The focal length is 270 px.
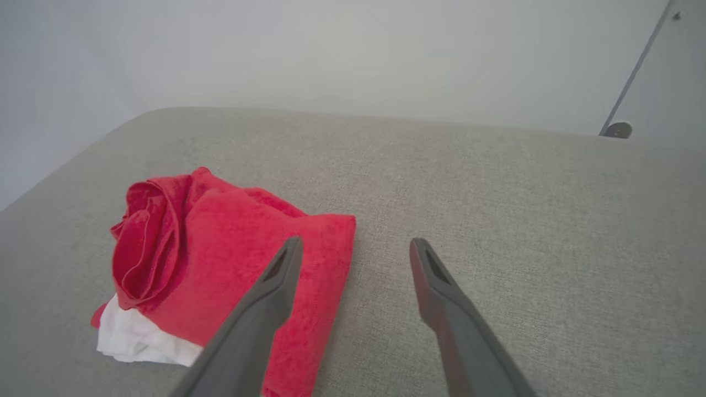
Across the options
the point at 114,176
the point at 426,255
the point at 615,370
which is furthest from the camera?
the point at 114,176

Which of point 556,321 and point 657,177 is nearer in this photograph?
point 556,321

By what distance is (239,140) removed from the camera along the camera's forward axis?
0.413 meters

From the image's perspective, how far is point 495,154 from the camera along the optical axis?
12.32 inches

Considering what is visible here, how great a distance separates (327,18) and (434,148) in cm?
36.0

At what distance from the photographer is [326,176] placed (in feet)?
1.030

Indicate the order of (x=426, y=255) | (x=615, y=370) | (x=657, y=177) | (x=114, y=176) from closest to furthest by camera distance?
(x=426, y=255), (x=615, y=370), (x=657, y=177), (x=114, y=176)

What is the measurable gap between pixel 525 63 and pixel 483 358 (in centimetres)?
55.1

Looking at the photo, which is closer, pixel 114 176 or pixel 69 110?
pixel 114 176

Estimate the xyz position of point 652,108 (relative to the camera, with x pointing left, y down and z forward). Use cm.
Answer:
(-54.3, -16.0, 46.3)

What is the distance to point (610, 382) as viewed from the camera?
0.513 feet

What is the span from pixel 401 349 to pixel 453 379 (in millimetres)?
133

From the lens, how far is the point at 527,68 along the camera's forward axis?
464 millimetres

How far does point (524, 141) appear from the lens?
1.077 ft

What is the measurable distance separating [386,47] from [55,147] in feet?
3.276

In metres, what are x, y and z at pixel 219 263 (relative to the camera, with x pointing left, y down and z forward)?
(0.095, 0.049, 0.197)

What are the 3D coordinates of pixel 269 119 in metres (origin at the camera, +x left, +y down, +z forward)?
(0.136, -0.128, 0.454)

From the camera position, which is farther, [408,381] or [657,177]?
[657,177]

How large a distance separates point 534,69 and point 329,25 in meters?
0.379

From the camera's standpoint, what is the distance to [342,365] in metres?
0.186

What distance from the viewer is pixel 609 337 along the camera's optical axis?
0.565ft

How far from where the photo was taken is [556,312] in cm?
18.7

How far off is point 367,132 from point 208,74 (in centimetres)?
53.7
